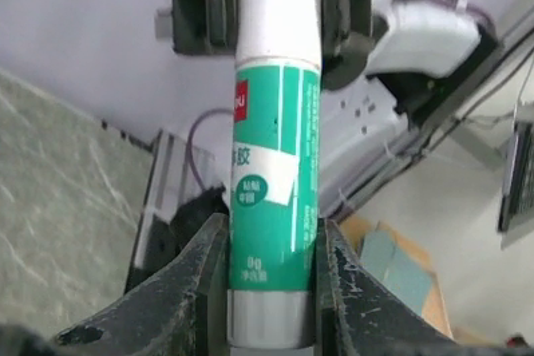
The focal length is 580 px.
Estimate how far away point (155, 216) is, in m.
0.730
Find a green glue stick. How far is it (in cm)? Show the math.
Pixel: (273, 205)
Endpoints: (234, 157), (318, 158)
Size in pixels = sqrt((318 - 234)^2 + (158 - 157)^2) = 84 px
Real size: about 1.8 cm
Depth = focal length * real size / size in pixels = 580 * 1.8 / 84 = 12.4 cm
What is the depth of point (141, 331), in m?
0.077
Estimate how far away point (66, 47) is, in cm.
77.9
